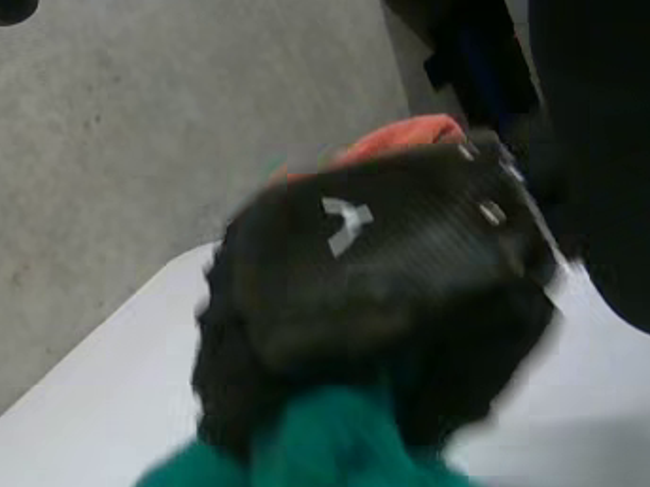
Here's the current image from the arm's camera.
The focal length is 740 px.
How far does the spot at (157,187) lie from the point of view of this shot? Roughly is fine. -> That's 100 centimetres.
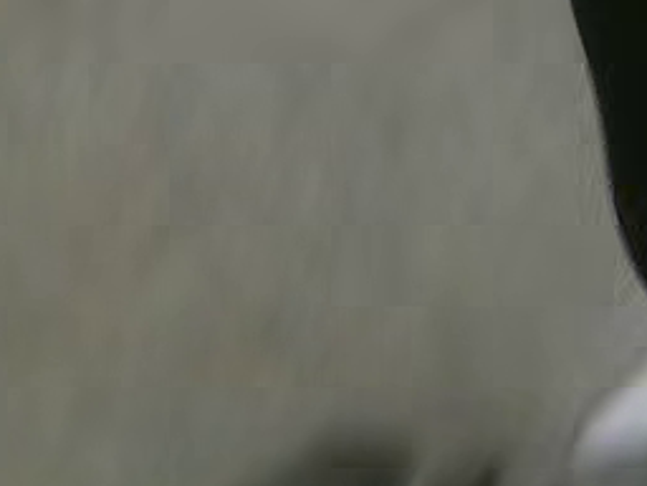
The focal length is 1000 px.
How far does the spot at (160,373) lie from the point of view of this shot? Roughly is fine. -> That's 57 centimetres.
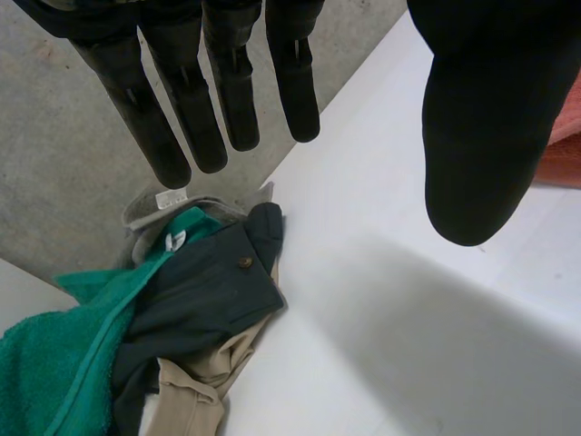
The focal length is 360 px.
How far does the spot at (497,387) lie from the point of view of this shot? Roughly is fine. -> That's 18 centimetres.
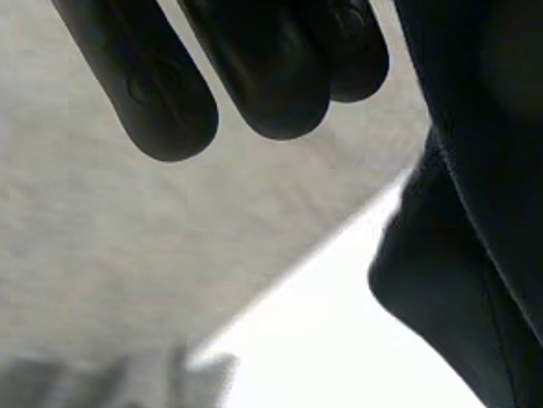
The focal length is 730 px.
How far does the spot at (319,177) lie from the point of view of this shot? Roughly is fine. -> That's 75 centimetres.
